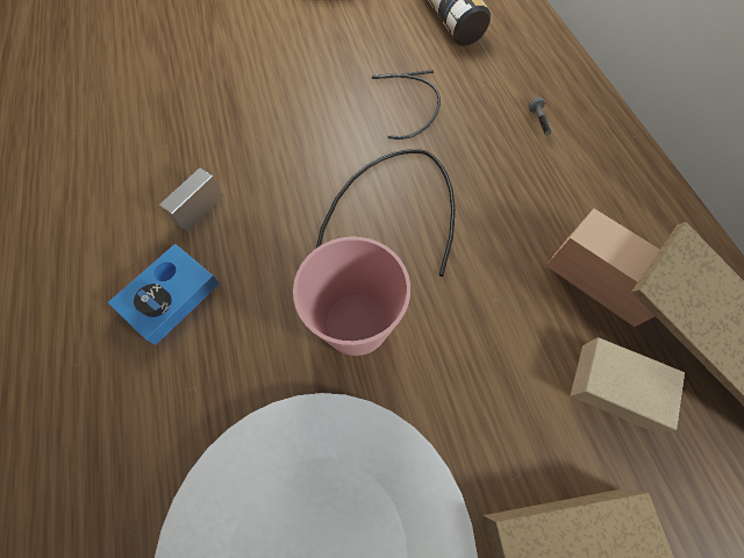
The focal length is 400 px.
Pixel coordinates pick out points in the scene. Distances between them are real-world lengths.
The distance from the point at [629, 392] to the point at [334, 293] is 268 mm.
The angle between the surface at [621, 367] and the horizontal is 0 deg.
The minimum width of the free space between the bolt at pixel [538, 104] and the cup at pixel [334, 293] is 286 mm.
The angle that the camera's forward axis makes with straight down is 24 deg.
